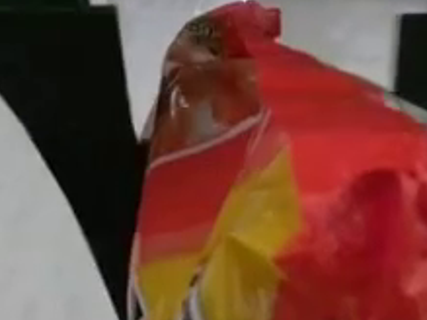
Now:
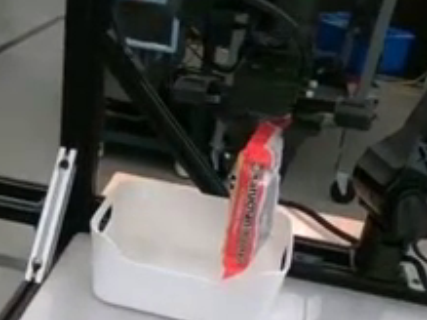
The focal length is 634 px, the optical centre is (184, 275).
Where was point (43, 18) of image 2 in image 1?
out of view
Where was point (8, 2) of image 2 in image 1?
out of view
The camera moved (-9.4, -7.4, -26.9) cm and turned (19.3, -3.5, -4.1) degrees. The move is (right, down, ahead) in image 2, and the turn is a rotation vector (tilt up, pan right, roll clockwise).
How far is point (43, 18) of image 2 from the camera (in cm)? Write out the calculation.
In image 1: out of view, so can't triangulate
Depth ≈ 453.8 cm
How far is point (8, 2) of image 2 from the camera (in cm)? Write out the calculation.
In image 1: out of view, so can't triangulate
Depth ≈ 469.5 cm
